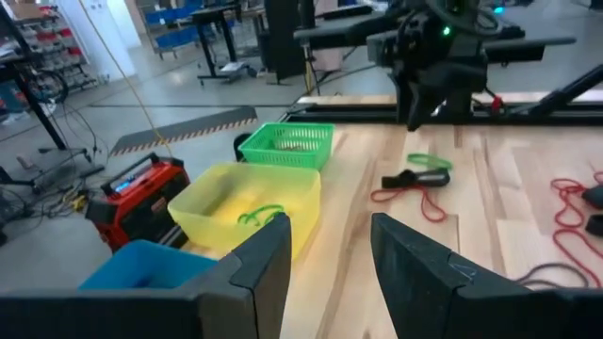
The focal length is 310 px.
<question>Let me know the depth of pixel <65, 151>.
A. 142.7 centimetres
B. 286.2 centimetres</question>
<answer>B</answer>
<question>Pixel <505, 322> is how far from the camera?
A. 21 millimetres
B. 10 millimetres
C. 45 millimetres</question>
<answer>C</answer>
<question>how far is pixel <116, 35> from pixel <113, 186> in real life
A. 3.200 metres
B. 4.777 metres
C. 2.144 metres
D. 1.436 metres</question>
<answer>B</answer>
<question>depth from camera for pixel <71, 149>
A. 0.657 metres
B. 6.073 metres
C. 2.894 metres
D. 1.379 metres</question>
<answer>C</answer>
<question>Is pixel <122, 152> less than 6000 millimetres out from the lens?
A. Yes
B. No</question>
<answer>A</answer>
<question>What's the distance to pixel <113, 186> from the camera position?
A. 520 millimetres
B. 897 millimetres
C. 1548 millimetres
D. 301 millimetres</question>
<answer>C</answer>
